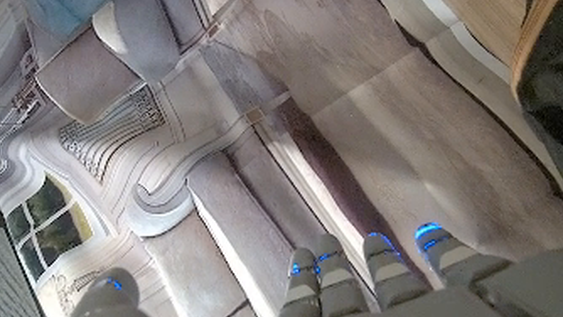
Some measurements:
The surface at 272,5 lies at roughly 24.6 inches from the camera.
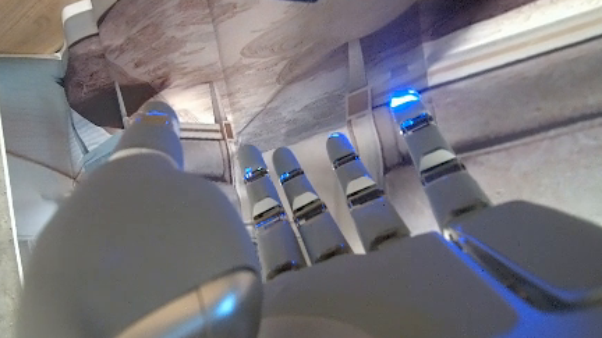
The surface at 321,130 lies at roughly 13.4 inches from the camera.
